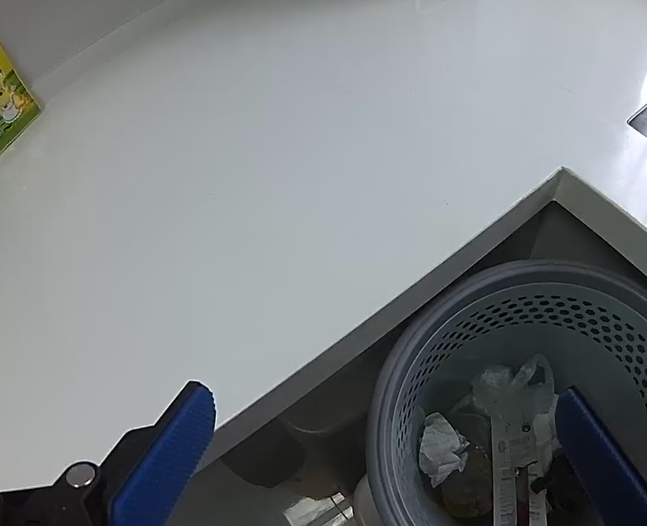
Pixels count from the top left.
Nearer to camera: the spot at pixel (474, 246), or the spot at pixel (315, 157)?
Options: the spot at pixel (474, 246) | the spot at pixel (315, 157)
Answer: the spot at pixel (474, 246)
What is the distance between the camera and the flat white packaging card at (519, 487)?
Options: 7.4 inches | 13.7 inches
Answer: 13.7 inches
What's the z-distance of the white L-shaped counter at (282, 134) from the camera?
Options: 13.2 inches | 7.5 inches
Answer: 13.2 inches
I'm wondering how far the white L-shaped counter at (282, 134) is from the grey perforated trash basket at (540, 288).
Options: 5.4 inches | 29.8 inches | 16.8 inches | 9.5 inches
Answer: 9.5 inches
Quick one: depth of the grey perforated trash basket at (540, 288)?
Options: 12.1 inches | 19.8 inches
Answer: 12.1 inches
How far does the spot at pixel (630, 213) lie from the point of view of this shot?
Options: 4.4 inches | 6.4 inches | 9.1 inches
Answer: 9.1 inches
